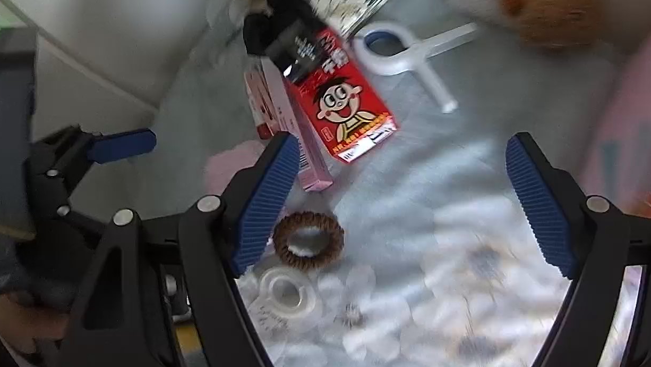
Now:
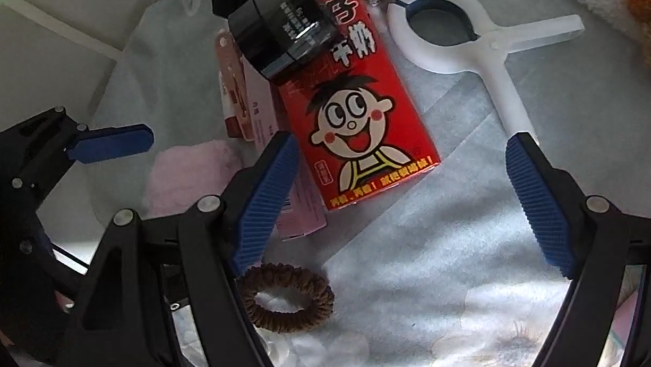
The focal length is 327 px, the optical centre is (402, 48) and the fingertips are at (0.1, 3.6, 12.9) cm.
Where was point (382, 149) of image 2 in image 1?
[359, 113]
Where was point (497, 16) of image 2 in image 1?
[421, 34]
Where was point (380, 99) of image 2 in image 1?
[354, 87]
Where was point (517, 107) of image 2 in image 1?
[441, 87]
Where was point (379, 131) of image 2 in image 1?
[355, 104]
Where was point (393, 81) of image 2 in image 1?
[361, 79]
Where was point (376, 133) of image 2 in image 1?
[354, 105]
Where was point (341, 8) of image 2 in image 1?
[326, 42]
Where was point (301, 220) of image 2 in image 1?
[315, 175]
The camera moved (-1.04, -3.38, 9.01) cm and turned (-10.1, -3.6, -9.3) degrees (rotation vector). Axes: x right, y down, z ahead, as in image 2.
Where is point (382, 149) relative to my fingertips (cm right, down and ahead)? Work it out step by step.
In image 1: (359, 113)
Lens distortion: small
With the camera's turn undone = (359, 113) rotated by (10.1, 3.6, 9.3) degrees = (375, 49)
Disparity in y = 49 - 149 = -100 px
Pixels from centre = 49 - 48 = 1 px
Depth = (focal length * move down - pixels from centre * move ahead) / disparity = (327 * (-3.38) - 1 * 9.01) / (-100) = (-1105.26 - 9.01) / (-100) = -1114.27 / (-100) = 11.1 cm
Right of the camera = (x - centre x) * depth / focal length = (382 - 402) * 11.1 / 327 = -0.7 cm
Down from the camera = (y - centre y) * depth / focal length = (149 - 48) * 11.1 / 327 = 3.4 cm
Offset = (right, down, depth) - fingertips = (-0.7, 3.4, 11.1) - (0.1, 3.6, 12.9) = (-0.8, -0.2, -1.8) cm
Between the fingers? yes
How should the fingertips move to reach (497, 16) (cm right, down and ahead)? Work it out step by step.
In image 1: (421, 34)
Lens distortion: small
With the camera's turn undone = (421, 34) rotated by (10.1, 3.6, 9.3) degrees = (449, -20)
Disparity in x = 449 - 497 = -48 px
Pixels from centre = 449 - 402 = 47 px
Depth = (focal length * move right - pixels from centre * move ahead) / disparity = (327 * (-1.04) - 47 * 9.01) / (-48) = (-340.08 - 423.47) / (-48) = -763.55 / (-48) = 15.9 cm
Right of the camera ~ 4.8 cm
Down from the camera ~ -1.6 cm
Offset = (right, down, depth) - fingertips = (4.8, -1.6, 15.9) - (0.1, 3.6, 12.9) = (4.7, -5.2, 3.0) cm
Between the fingers? no
